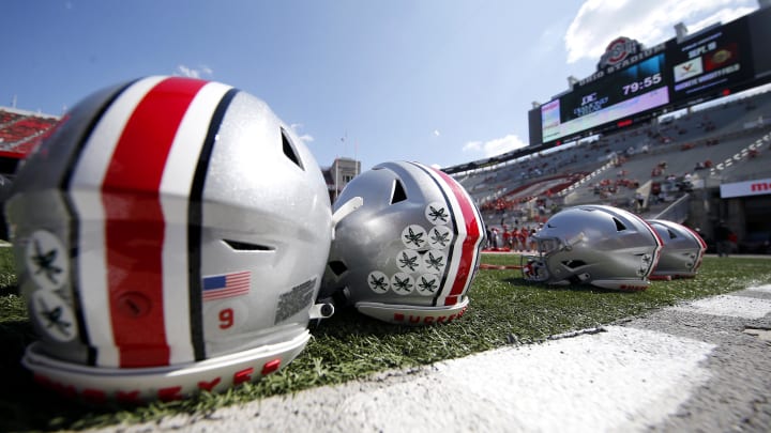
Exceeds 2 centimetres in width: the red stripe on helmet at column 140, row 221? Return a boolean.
true
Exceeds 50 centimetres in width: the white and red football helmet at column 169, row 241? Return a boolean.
false
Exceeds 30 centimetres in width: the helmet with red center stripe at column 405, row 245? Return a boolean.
false
